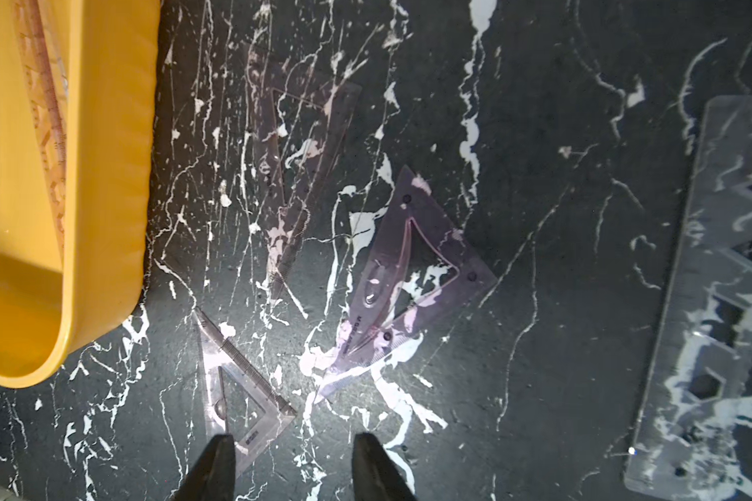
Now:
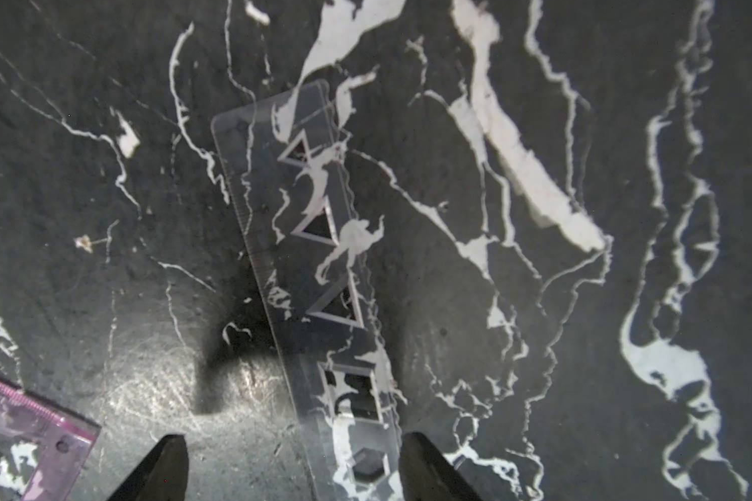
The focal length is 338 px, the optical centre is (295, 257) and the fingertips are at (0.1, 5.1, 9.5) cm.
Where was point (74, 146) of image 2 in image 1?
[595, 91]
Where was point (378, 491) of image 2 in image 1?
[702, 409]
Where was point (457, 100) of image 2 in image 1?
out of view
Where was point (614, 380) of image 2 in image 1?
out of view
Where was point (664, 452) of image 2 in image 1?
out of view
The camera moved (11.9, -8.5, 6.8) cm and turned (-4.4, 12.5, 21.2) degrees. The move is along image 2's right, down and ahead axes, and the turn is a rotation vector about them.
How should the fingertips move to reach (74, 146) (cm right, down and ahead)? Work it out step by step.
In image 1: (595, 91)
Lens distortion: small
Corrected for the turn = (595, 91) rotated by (4.4, -12.5, -21.2) degrees = (422, 4)
Shift in x = 422 - 74 = 348 px
Pixels from centre = 422 - 295 = 127 px
Depth = (focal length × move right - pixels from centre × move ahead) / shift = (338 × 11.9 - 127 × 6.8) / 348 = (4022.2 - 863.6) / 348 = 3158.6 / 348 = 9.1 cm
Right of the camera ≈ -5.9 cm
Down from the camera ≈ -2.8 cm
Offset = (right, down, depth) - fingertips = (-5.9, -2.8, 9.1) - (0.1, 5.1, 9.5) = (-6.0, -7.9, -0.4) cm
Between the fingers? no
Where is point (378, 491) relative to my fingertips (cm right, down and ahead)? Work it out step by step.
In image 1: (702, 409)
Lens distortion: small
Corrected for the turn = (702, 409) rotated by (4.4, -12.5, -21.2) degrees = (570, 241)
Shift in y = 241 - 491 = -250 px
Pixels from centre = 241 - 257 = -16 px
Depth = (focal length × move down - pixels from centre × move ahead) / shift = (338 × (-8.5) - (-16) × 6.8) / (-250) = (-2873 - (-108.8)) / (-250) = -2764.2 / (-250) = 11.1 cm
Right of the camera ≈ 2.7 cm
Down from the camera ≈ 7.2 cm
Offset = (right, down, depth) - fingertips = (2.7, 7.2, 11.1) - (0.1, 5.1, 9.5) = (2.6, 2.1, 1.6) cm
Between the fingers? no
